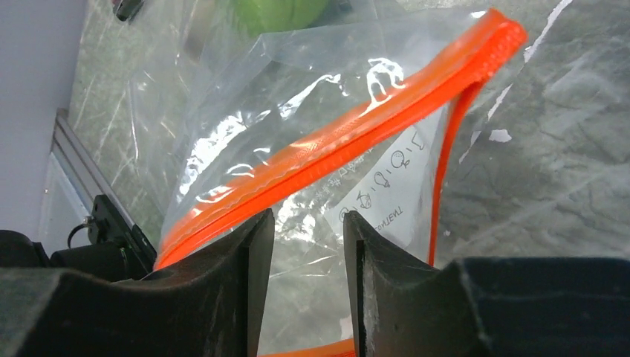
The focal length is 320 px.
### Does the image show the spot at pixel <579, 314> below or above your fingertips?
below

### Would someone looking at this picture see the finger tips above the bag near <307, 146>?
no

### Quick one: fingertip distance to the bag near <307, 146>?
around 1.3 inches

